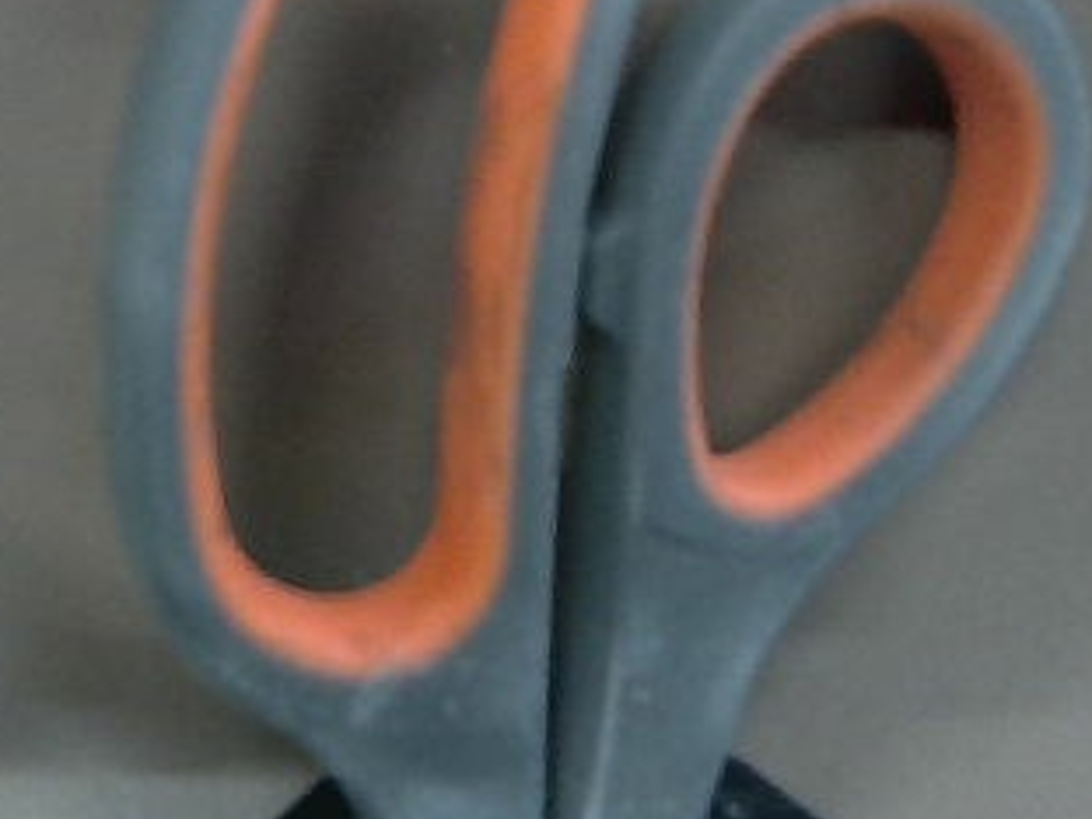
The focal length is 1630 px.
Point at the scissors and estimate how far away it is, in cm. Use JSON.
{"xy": [523, 705], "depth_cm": 11.8}
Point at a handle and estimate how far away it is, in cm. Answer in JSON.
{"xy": [694, 540], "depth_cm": 12.1}
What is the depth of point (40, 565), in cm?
14.1
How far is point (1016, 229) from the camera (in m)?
0.131
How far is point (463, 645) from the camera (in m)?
0.117
